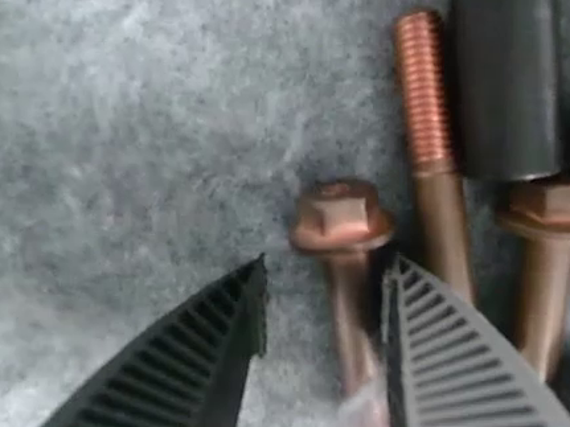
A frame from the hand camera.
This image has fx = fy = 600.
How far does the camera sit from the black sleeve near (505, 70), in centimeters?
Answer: 9.7
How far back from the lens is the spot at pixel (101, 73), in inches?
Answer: 4.6
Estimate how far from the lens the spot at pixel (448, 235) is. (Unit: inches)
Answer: 4.3
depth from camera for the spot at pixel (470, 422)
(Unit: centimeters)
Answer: 7.9
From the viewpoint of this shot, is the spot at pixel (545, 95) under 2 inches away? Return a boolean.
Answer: False
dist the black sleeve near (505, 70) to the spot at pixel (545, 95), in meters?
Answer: 0.008
